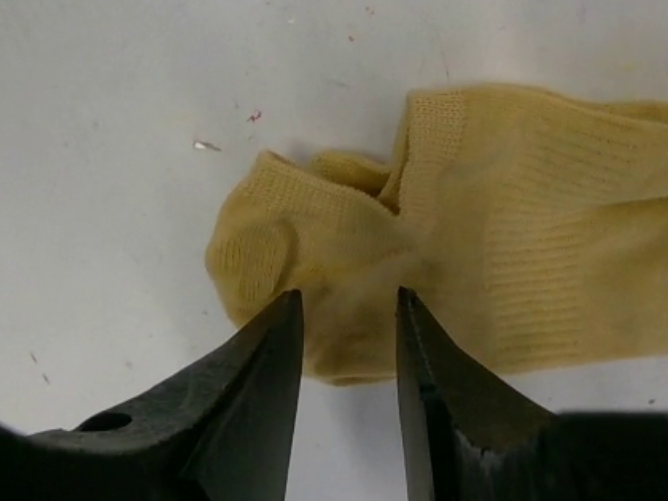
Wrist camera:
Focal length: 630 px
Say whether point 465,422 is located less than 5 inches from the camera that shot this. Yes
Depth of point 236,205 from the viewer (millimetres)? 141 millimetres from the camera.
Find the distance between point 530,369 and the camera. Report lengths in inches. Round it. About 6 inches from the camera.
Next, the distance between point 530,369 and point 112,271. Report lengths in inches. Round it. Roughly 4 inches.
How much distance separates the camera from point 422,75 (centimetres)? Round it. Roughly 14 centimetres from the viewpoint.
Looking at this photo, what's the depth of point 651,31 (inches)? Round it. About 5 inches.
